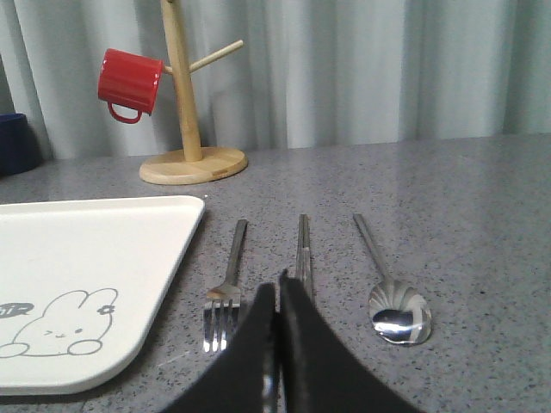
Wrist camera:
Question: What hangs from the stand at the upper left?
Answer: A red mug

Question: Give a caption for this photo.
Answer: Metal cutlery lies on a speckled grey surface beside a white tray with a rabbit drawing, with a red mug hanging behind.

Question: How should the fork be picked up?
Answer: Grip it by its handle, keeping clear of the prongs.

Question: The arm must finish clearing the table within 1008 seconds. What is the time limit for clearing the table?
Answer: The time limit is 1008 seconds.

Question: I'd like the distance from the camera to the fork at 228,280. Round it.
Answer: 32 centimetres.

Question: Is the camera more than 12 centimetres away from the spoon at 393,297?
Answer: Yes.

